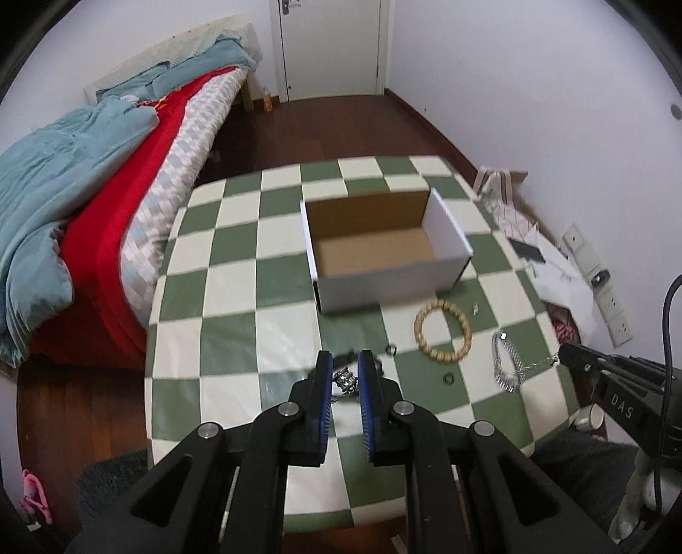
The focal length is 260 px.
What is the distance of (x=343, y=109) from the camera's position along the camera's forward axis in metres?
1.662

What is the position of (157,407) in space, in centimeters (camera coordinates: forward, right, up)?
(23.5, -22.5, -14.4)

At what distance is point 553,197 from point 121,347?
135.5 centimetres

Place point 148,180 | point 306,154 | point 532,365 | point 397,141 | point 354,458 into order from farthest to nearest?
point 397,141, point 306,154, point 148,180, point 532,365, point 354,458

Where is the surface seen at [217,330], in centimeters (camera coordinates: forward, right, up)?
(29.3, -15.4, -5.0)

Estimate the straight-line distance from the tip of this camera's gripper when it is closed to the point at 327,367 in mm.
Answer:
24

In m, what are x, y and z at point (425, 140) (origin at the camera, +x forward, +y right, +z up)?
(1.406, 0.520, 0.939)

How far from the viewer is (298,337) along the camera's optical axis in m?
0.291

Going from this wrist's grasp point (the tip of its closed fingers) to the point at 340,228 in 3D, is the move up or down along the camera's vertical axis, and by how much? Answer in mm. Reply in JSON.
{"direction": "up", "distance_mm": 119}

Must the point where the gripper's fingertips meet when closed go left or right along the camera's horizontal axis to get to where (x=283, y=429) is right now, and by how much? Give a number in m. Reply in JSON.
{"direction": "left", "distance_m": 0.017}

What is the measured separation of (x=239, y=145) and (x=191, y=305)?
4.869 feet

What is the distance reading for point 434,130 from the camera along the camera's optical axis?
1.380m

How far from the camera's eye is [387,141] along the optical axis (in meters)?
1.373

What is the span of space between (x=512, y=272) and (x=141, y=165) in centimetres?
82.0

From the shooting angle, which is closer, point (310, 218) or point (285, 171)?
point (310, 218)

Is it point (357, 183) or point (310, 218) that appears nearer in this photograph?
point (310, 218)

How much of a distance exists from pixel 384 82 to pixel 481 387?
249.8 cm

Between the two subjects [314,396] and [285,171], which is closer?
[314,396]

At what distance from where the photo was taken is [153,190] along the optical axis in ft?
1.409

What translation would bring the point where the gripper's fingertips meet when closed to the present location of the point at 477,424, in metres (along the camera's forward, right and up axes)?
(-0.069, 0.039, -0.005)

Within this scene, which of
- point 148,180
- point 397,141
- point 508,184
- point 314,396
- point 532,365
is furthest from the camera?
point 397,141

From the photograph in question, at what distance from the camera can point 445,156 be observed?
1.317 meters

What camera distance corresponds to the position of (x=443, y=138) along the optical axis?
4.291ft

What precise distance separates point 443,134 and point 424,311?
58.81 inches

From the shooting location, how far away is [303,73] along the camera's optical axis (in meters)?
1.599

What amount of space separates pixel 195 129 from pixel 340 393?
2.816 feet

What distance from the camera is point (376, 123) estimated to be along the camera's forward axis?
1.514 meters
